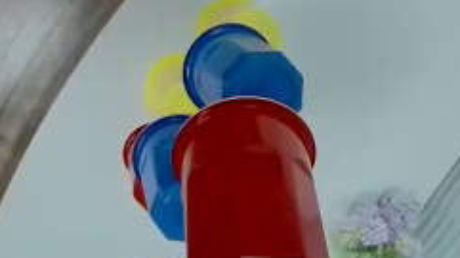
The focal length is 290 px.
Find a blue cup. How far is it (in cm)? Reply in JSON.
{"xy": [153, 148], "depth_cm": 18.9}
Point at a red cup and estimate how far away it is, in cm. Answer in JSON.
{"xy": [243, 157], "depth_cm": 11.4}
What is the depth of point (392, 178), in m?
0.456
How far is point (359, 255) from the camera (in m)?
0.400
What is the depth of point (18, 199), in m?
0.259
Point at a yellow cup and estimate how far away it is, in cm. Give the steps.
Position in the image: (226, 12)
Endpoints: (202, 12), (277, 27)
Apparent size = √((277 − 202)² + (27 − 12)²) = 76 px
Real size ≈ 7.8 cm
Depth = focal length × real size / apparent size = 290 × 7.8 / 76 = 29.8 cm
